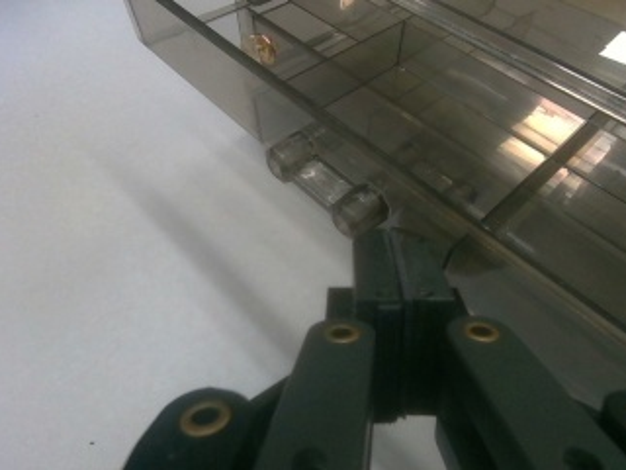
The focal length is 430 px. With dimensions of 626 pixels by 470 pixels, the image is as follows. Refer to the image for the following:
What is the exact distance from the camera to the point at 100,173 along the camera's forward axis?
0.776ft

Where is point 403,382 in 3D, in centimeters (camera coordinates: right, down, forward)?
(1.7, 2.8, 7.8)

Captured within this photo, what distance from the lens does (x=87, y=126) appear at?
25.8cm

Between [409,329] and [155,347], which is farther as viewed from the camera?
[155,347]

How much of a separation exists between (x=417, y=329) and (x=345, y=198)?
0.049 metres

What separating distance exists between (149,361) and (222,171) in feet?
0.345

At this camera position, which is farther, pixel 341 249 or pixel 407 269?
pixel 341 249

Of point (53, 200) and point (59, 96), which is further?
point (59, 96)

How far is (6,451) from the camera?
16.0 centimetres

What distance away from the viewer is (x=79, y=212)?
221mm

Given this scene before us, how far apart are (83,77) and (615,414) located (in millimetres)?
323

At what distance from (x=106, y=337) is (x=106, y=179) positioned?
3.59 inches

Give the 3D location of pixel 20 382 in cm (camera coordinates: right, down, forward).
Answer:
(-11.2, 5.7, 17.4)

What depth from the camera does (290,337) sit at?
17.8 centimetres

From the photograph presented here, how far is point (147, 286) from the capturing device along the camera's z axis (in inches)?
7.69

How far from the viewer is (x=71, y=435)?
0.531 feet

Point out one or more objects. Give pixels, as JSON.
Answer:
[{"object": "small clear cylindrical latch", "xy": [327, 183]}]

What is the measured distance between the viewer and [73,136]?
0.253 metres
